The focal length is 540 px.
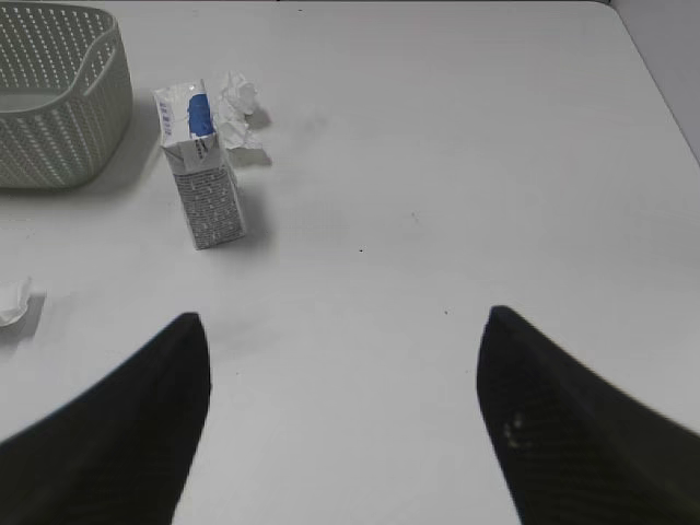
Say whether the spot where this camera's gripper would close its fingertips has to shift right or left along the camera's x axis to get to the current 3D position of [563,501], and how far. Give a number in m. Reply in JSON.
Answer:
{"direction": "right", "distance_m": 0.033}

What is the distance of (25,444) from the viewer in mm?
71

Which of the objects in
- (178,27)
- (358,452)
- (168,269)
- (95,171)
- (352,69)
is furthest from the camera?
(178,27)

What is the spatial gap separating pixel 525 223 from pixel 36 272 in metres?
0.366

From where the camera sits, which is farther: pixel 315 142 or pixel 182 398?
pixel 315 142

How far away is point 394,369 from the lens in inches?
13.52

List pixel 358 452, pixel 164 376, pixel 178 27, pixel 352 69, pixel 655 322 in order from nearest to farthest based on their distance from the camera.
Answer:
pixel 164 376, pixel 358 452, pixel 655 322, pixel 352 69, pixel 178 27

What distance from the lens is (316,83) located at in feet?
1.731

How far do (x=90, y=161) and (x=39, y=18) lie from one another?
5.98 inches

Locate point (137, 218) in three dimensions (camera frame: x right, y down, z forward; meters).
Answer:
(-0.170, -0.019, 0.427)

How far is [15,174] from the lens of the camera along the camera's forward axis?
1.387 ft

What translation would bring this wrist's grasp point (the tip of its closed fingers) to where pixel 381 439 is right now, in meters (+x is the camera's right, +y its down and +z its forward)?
(0.018, 0.090, 0.196)

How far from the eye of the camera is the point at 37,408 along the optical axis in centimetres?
33.3

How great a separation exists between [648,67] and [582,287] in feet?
0.927

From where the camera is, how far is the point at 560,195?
431mm

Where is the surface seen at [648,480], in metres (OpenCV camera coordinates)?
(0.034, 0.027, 0.062)

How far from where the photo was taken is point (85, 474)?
66 millimetres

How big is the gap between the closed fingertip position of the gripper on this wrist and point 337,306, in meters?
0.252

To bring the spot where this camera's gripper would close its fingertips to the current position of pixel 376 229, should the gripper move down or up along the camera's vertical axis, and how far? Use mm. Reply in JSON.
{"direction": "up", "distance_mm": 36}

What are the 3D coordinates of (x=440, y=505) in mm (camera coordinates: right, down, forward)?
(48, 144, 294)

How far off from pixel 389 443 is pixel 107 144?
333mm

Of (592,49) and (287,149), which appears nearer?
(287,149)

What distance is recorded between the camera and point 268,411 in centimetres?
32.8

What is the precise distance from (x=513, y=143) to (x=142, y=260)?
0.320 meters

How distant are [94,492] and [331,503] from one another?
256 millimetres

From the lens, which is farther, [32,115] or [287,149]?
[287,149]

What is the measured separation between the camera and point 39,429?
0.075 meters
